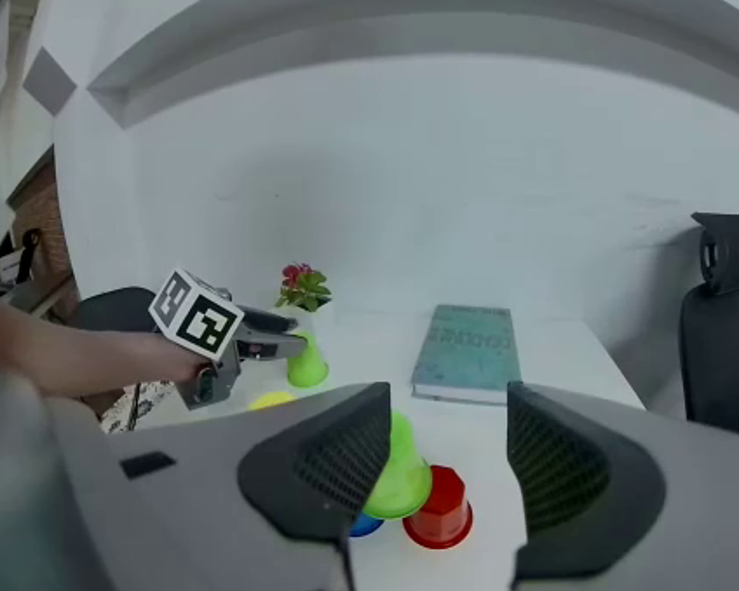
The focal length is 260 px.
Q1. Depth reading at the surface at <297, 122>? Give it in mm. No need to be exact.
A1. Roughly 525 millimeters.

Q2. Estimate the camera's range to the surface at <210, 260>. Give it in mm. No need to be exact.
A2. Roughly 789 millimeters.

Q3. Identify whichever of the surface at <298, 347> and the surface at <429, 215> lies farther from the camera.
A3. The surface at <429, 215>.

Q4. Need to know the nearer one: the surface at <338, 185> or the surface at <323, 366>.
A4. The surface at <323, 366>.

Q5. Give the depth of the surface at <366, 361> relative to the camera. Give it in mm. No need to be exact.
A5. Roughly 504 millimeters.

